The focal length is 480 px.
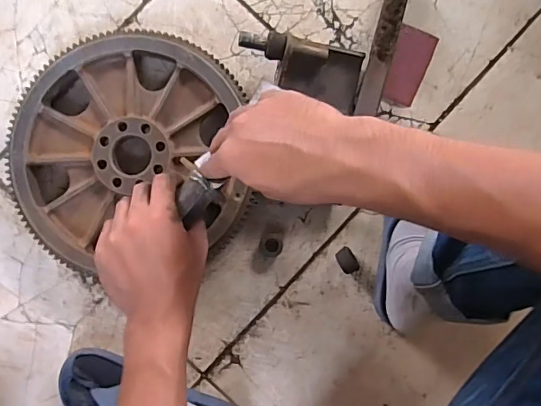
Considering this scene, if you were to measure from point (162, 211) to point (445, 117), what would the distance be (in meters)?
0.435

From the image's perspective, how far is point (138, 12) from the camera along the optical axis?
65.5 cm

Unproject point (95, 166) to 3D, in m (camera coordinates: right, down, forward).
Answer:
(-0.223, -0.047, 0.611)

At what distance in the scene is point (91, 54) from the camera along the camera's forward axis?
60.9 cm

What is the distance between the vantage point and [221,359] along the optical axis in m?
0.651

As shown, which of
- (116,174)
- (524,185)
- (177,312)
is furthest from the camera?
(116,174)

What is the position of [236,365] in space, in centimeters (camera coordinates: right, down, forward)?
(-4.6, 21.9, 65.0)

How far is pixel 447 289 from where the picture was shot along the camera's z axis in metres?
0.464

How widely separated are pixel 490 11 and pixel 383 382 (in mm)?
520

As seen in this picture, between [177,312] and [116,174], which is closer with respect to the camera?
[177,312]

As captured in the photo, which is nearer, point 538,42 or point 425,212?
point 425,212

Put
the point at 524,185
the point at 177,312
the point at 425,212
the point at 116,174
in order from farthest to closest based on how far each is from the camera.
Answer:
the point at 116,174, the point at 177,312, the point at 425,212, the point at 524,185

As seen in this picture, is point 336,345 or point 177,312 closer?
point 177,312

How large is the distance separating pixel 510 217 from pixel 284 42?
0.429 metres

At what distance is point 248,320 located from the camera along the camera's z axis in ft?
2.129

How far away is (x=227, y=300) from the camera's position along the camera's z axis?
0.650 m

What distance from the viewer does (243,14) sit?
65.5cm

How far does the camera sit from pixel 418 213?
257 mm

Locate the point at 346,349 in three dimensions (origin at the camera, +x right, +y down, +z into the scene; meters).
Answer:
(0.103, 0.199, 0.651)

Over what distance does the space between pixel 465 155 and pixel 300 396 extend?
48.9 centimetres

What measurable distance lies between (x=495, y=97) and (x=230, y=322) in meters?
0.467

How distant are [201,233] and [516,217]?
0.868ft

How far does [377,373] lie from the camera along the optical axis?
648 millimetres
